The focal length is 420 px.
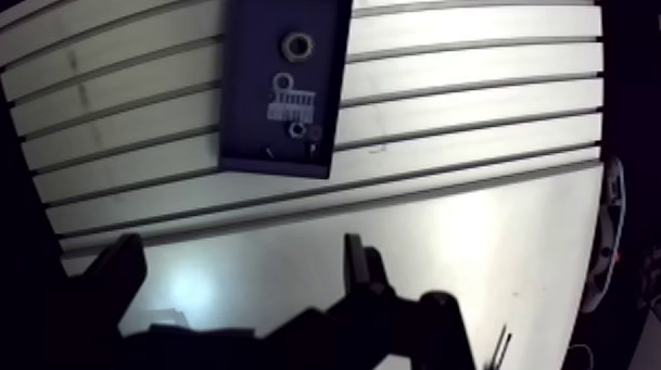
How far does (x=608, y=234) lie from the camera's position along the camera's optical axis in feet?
1.791

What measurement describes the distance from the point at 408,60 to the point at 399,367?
0.462m

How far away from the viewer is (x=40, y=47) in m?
0.400

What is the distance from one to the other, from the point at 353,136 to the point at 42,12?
0.420 metres

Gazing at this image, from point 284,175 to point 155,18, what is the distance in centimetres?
23.2

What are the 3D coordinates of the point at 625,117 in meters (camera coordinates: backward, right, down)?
(-1.462, 1.288, -0.300)

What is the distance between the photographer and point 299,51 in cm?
43.1

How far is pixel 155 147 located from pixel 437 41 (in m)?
0.352

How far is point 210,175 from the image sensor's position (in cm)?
48.5

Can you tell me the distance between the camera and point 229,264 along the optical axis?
20.51 inches

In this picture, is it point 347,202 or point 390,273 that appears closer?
point 347,202

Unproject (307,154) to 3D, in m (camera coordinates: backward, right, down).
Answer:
(-0.473, -0.026, -0.034)

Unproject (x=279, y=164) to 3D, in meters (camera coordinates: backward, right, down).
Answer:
(-0.458, -0.056, -0.023)

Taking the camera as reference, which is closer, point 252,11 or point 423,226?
point 252,11

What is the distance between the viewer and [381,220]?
1.692 ft

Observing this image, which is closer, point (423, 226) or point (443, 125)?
point (443, 125)

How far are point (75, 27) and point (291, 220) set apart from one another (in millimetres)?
359

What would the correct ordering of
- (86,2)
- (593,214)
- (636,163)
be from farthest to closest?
(636,163) → (593,214) → (86,2)

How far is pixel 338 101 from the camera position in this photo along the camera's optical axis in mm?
441

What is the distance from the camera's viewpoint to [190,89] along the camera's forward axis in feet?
1.477

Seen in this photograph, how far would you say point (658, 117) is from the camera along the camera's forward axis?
1488mm

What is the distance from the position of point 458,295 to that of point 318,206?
25.2 cm

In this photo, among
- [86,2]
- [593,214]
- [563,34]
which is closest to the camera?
[86,2]
